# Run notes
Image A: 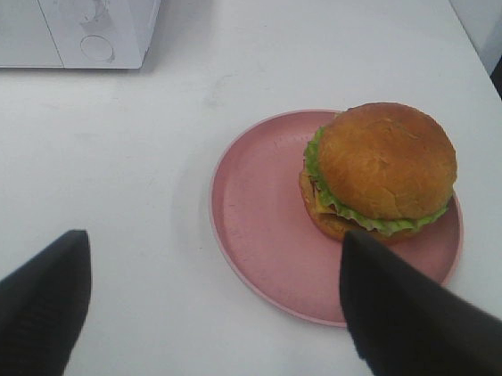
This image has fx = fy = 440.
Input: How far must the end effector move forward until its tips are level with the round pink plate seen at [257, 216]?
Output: 25.0cm.
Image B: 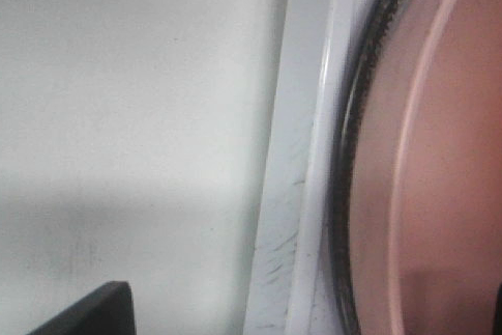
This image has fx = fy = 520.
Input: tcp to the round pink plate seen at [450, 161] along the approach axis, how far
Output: 5.7cm.
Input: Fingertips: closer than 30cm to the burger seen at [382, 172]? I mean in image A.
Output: Yes.
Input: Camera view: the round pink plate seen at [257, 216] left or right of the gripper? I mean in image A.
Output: Right.
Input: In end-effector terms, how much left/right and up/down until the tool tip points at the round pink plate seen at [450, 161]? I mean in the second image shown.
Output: 4.5cm to the right, 1.9cm up.
